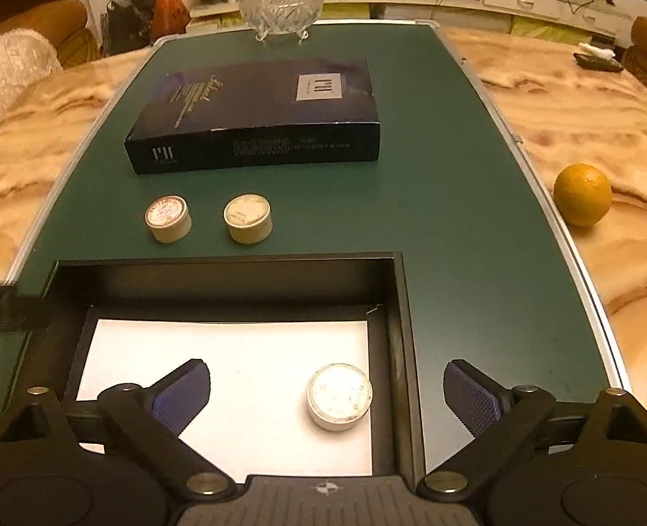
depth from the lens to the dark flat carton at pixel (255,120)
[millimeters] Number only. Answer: 391
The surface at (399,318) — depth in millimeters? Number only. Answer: 238
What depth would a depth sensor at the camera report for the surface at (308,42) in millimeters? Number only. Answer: 641
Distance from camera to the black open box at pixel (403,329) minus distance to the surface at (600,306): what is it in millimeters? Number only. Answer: -61
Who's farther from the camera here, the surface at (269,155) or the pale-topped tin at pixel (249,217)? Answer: surface at (269,155)
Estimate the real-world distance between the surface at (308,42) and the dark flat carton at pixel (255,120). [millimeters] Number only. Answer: 350
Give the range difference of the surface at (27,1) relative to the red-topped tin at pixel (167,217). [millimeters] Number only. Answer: 1260
